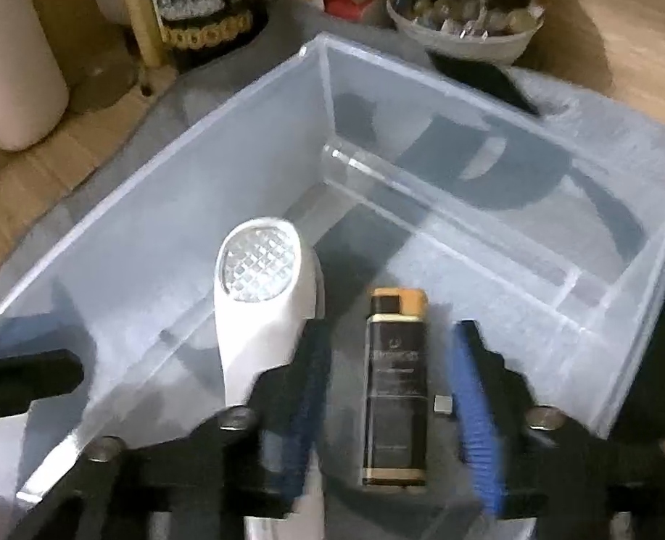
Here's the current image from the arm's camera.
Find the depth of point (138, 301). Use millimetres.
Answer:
Approx. 176 millimeters
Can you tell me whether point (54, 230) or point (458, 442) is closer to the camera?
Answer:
Point (458, 442)
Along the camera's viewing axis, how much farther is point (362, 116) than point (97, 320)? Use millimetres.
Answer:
Approx. 33 millimeters
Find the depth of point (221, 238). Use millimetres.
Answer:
Approx. 197 millimeters
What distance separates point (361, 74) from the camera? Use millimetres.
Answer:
Approx. 173 millimeters
